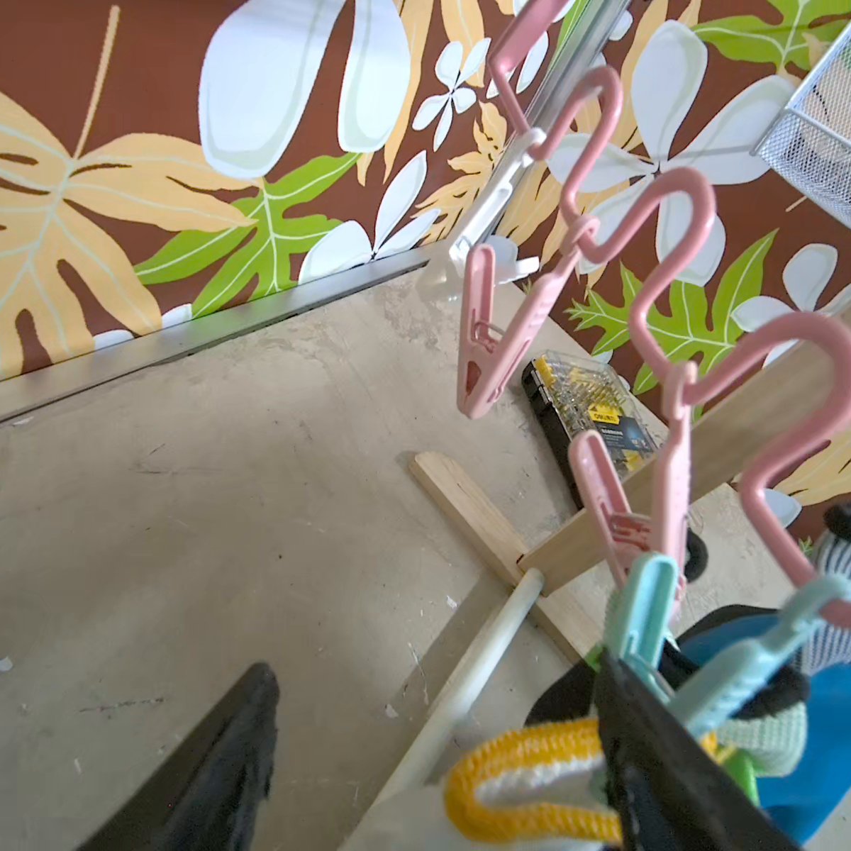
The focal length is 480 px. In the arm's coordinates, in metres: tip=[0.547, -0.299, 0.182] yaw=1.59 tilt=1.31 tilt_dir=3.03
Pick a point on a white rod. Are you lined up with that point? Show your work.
White rod: pixel (469, 678)
Where the gripper would land, going straight down: (265, 821)
Offset right in the image: about 0.093 m
Offset up in the image: about 0.063 m
Image right, in the arm's axes = (cos(yaw), sin(yaw)) = (cos(1.59), sin(1.59)) = (-0.019, 1.000)
Image up, in the arm's axes = (-sin(yaw), cos(yaw)) = (-1.000, -0.019)
Move = offset right * image right + offset up * image up = 0.093 * (-0.019, 1.000) + 0.063 * (-1.000, -0.019) = (-0.065, 0.092) m
Goal = tip + move = (0.547, -0.299) + (-0.065, 0.092) = (0.482, -0.207) m
Length of the move = sqrt((-0.065)^2 + 0.092^2) = 0.113 m
Lined up (within 0.02 m)? 0.113 >= 0.02, so no
